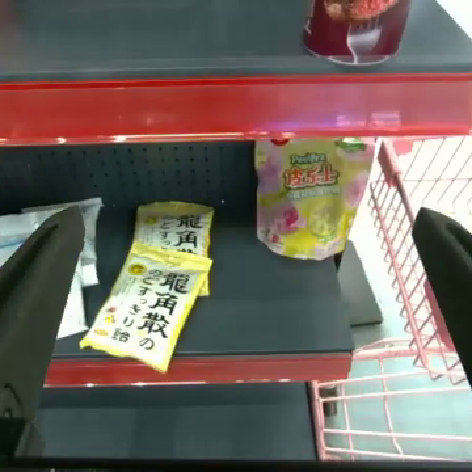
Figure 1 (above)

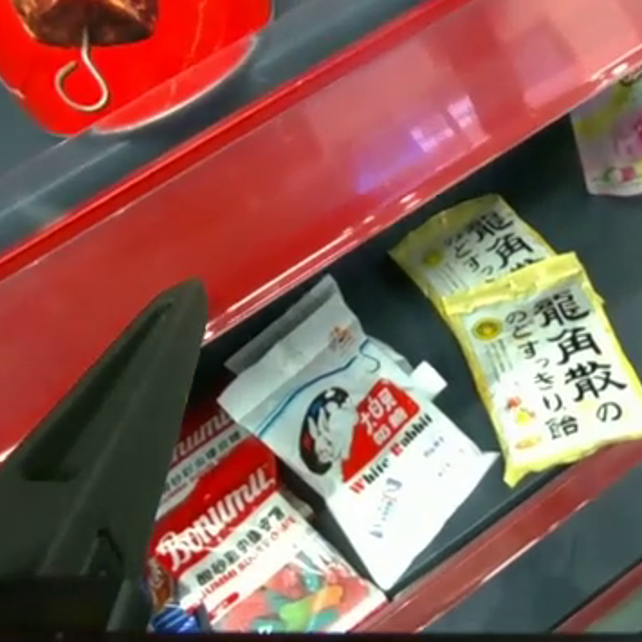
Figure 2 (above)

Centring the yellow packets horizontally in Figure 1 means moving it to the right.
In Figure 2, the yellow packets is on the right.
